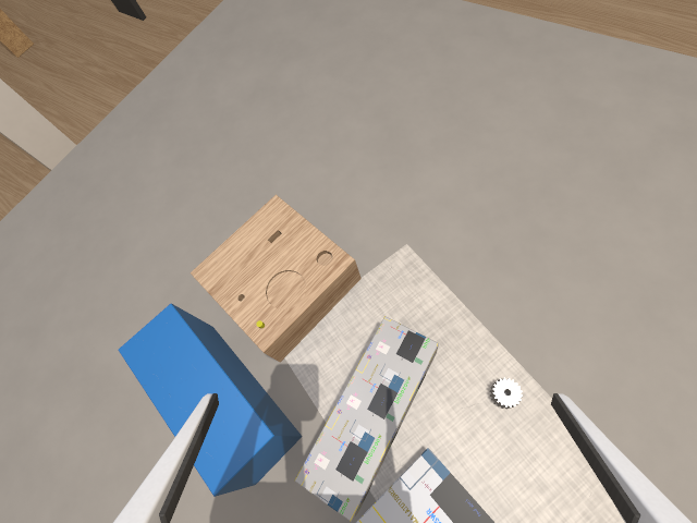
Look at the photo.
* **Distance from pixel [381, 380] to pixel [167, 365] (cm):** 21.0 cm
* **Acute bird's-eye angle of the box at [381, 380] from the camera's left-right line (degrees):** 60 degrees
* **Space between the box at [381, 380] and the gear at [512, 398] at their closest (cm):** 6.5 cm
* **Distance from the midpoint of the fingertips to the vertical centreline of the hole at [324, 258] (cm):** 19.5 cm
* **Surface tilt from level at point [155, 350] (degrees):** 0 degrees
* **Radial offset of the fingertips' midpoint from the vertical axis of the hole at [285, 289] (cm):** 18.8 cm
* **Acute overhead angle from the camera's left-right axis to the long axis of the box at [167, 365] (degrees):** 46 degrees
